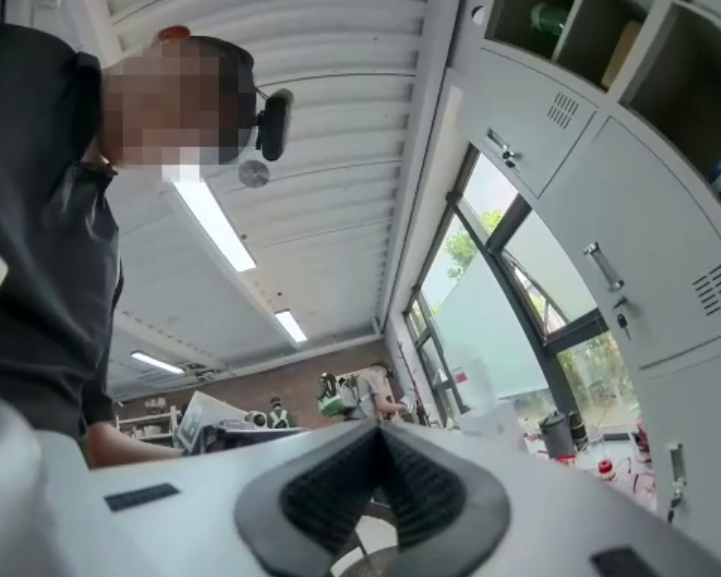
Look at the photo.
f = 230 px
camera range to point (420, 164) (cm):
179
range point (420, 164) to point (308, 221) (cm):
122
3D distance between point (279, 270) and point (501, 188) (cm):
252
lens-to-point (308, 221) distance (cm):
232
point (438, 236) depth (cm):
249
